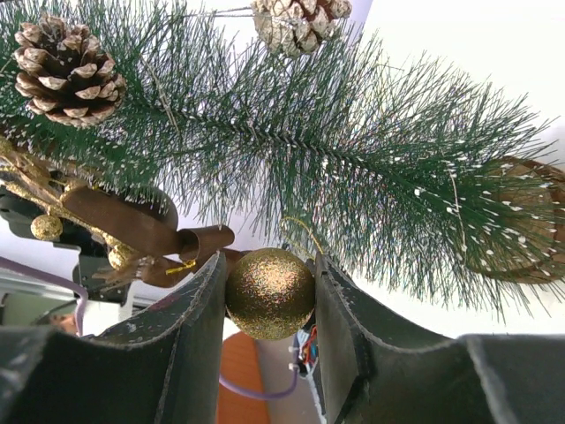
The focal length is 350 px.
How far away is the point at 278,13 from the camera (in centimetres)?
14.6

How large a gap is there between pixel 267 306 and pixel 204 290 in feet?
0.099

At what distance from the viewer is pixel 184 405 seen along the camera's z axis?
0.218 ft

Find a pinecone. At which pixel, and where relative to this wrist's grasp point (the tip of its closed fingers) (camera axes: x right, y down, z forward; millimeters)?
(67, 62), offset (-85, -83, -8)

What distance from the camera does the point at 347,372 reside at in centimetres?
7.4

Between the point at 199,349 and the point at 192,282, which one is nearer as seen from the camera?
the point at 199,349

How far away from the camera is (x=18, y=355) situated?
0.104ft

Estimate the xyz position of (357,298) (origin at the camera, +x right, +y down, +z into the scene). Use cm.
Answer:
(2.1, 2.3, 9.6)

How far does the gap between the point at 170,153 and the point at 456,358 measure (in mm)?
171

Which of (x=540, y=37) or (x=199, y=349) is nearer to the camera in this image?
(x=199, y=349)

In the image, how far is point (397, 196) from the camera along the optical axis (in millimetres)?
169

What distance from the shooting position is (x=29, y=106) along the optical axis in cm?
13.8

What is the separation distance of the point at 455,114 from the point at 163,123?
14.5 cm

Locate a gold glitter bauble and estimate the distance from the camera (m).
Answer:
(268, 295), 0.123 m

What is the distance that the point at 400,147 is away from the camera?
0.166 meters

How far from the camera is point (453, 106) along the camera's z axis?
163mm

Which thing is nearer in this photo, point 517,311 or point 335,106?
point 335,106

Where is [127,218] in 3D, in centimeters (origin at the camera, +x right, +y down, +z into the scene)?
(-9.1, 0.2, 20.1)

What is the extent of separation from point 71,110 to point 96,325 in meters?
0.373
